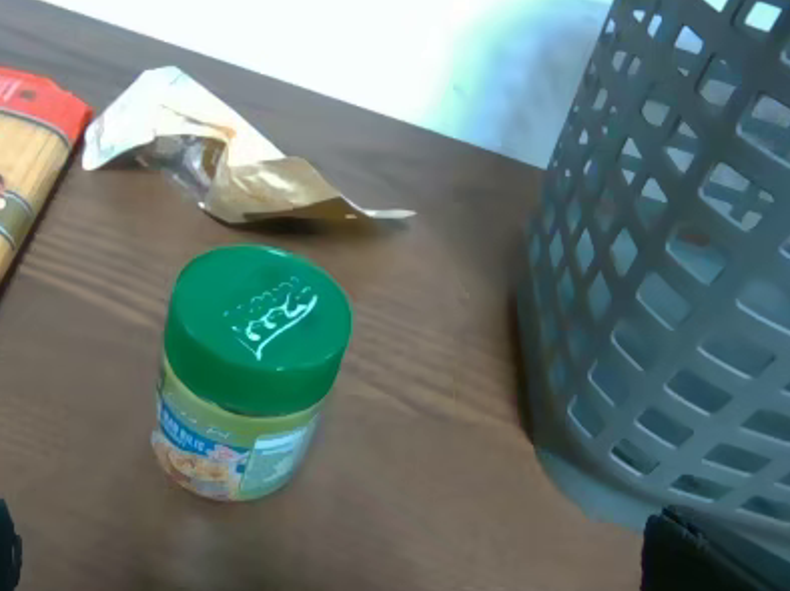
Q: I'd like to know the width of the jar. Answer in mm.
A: The width across the jar works out to 60 millimetres.
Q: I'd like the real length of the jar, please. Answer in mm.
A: The longest measurement of the jar is around 102 millimetres.
